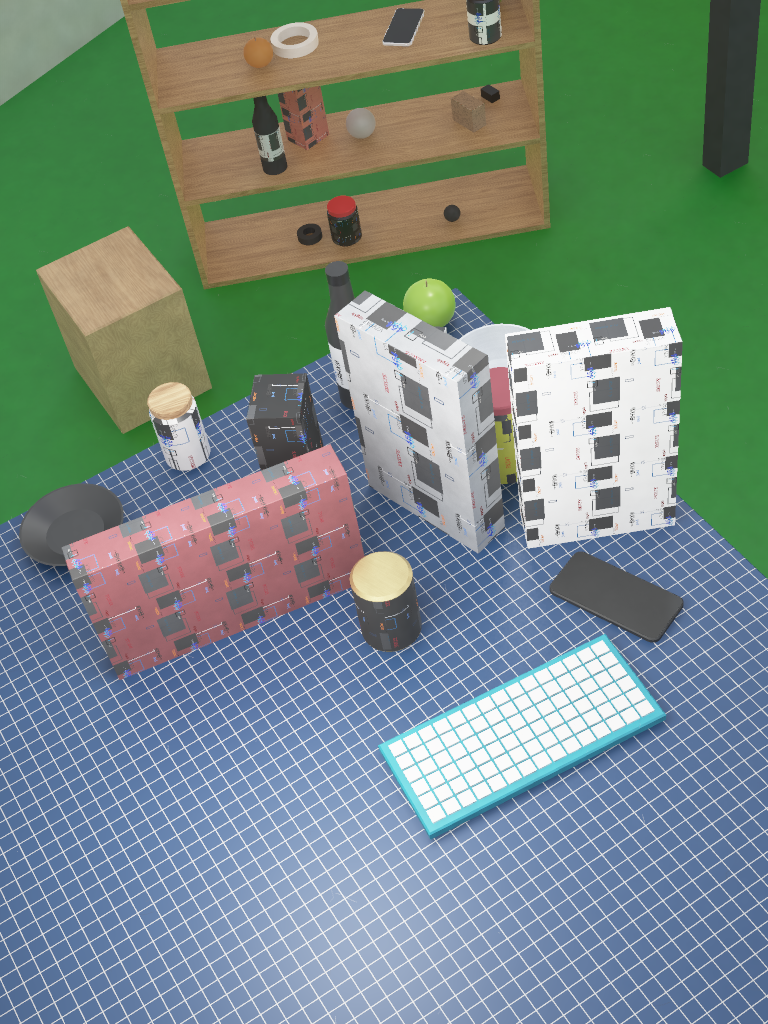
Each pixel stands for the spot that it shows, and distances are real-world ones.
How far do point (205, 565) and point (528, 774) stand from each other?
0.440 m

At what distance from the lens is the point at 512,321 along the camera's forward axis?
11.409ft

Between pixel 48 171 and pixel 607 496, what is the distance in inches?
110.11

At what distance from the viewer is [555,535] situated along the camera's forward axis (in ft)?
5.968

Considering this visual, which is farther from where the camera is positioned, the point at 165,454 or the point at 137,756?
the point at 165,454

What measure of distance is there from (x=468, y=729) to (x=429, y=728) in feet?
0.147

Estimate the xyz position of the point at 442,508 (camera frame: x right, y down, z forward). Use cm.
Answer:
(7.3, -0.4, 182.7)

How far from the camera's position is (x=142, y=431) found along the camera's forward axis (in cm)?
339.6

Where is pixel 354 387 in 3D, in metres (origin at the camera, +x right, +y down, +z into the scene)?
(-0.036, -0.152, 1.783)

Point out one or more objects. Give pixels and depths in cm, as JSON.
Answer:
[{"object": "box", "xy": [218, 561], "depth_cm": 170.0}]

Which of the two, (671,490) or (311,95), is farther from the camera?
(311,95)

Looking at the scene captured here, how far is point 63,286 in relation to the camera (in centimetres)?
327.0

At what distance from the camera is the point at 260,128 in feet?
11.184

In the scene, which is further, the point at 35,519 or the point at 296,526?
the point at 35,519

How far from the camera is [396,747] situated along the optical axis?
1654mm

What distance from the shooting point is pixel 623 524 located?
181.6 centimetres

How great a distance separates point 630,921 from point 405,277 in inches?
92.80

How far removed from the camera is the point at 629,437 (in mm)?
1696
